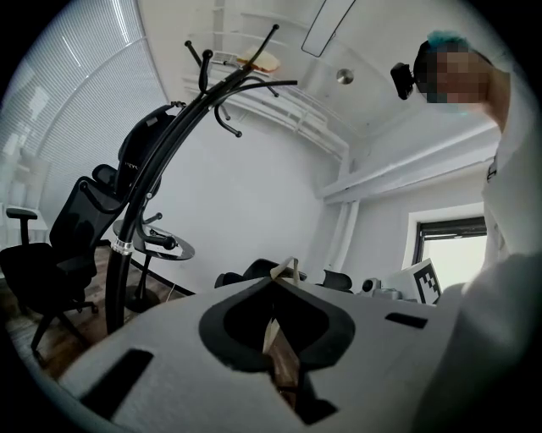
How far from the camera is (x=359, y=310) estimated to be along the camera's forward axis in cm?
5.1

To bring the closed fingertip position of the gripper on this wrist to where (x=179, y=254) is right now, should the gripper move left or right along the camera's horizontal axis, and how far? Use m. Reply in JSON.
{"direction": "left", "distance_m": 0.698}

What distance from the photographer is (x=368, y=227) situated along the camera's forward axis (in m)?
1.277

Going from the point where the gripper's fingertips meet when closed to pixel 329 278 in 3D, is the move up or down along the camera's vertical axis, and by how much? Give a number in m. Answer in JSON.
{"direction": "down", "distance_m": 0.485}

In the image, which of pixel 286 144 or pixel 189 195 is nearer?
pixel 189 195

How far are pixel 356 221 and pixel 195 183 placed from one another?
2159 mm

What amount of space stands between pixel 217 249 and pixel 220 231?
0.239 meters

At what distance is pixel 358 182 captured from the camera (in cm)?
117.6

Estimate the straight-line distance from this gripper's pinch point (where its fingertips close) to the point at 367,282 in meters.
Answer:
0.141

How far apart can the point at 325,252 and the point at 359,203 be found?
85.8 centimetres

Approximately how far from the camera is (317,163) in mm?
1931

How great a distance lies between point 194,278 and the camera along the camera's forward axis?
4.627 ft

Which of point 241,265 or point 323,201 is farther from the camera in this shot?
point 323,201

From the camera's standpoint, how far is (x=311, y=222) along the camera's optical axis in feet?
5.913

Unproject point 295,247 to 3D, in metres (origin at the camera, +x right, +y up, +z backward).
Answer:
(0.334, -0.442, -1.712)

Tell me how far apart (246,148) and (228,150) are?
260 millimetres

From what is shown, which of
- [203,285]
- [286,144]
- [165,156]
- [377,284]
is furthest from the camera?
[286,144]

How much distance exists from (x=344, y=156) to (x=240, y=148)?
1.499 metres

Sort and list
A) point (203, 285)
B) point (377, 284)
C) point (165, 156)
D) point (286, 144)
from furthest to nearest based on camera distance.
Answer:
point (286, 144), point (203, 285), point (165, 156), point (377, 284)

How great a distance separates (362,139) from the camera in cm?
163.5

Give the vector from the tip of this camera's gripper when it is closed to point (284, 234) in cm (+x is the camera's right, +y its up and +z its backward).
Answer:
(15.9, -20.7, -158.4)

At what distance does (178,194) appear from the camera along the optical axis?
4.811ft

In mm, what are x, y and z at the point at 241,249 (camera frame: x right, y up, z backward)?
(-377, -438, -1560)

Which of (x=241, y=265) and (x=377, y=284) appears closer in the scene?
(x=377, y=284)

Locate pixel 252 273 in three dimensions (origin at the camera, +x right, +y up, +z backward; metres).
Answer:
(-0.098, -0.304, -0.627)

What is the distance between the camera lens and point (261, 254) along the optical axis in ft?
5.250

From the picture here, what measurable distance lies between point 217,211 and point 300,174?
4.217 ft
